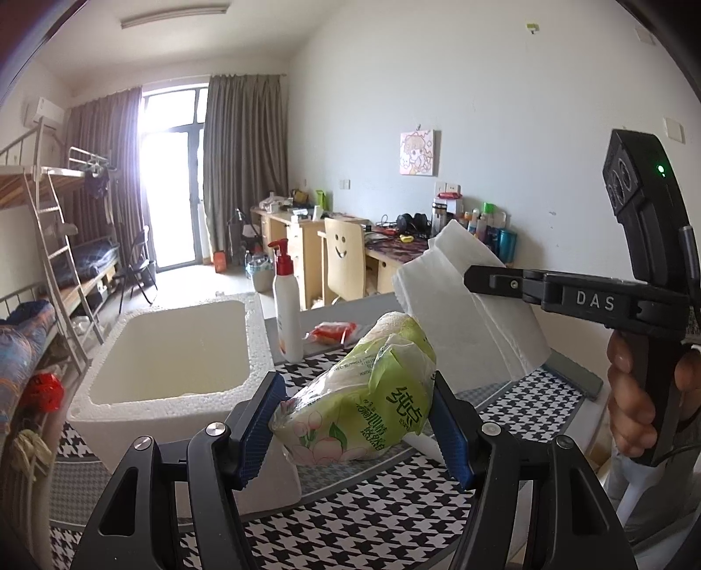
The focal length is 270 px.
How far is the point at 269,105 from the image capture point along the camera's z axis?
2.897 meters

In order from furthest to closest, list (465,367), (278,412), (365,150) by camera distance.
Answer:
1. (365,150)
2. (465,367)
3. (278,412)

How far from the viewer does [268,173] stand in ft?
10.924

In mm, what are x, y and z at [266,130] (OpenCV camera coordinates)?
(-1201, -2435, 3048)

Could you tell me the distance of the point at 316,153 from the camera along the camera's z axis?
261.0 centimetres

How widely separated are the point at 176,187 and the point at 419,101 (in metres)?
3.230

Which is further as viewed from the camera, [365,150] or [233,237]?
[233,237]

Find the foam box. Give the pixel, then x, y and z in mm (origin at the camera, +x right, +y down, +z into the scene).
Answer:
[171,351], at (-210, 53, 259)

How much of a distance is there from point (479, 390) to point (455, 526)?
23.2cm

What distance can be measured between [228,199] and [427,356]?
3.795 m

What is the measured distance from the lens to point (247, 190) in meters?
3.281

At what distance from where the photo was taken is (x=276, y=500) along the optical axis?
204 mm

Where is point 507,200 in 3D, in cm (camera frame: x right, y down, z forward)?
(75.7, -51.2, 109.2)

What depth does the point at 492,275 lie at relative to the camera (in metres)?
0.162

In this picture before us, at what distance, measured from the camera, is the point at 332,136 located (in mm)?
2272

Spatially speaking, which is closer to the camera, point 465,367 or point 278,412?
point 278,412

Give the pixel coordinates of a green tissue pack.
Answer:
(364, 408)

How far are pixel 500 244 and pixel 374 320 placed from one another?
0.909 meters

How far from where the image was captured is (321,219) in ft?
6.635
